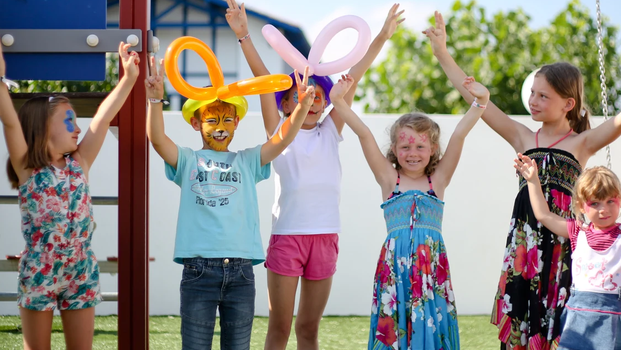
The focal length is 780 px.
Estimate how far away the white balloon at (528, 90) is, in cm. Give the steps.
Edges: (536, 68), (526, 111)
Physical size ≈ 33.5 cm
Apparent size = √((536 - 526)² + (111 - 68)²) = 44 px
Distance = focal length · physical size / apparent size = 780 · 33.5 / 44 = 593.9 cm
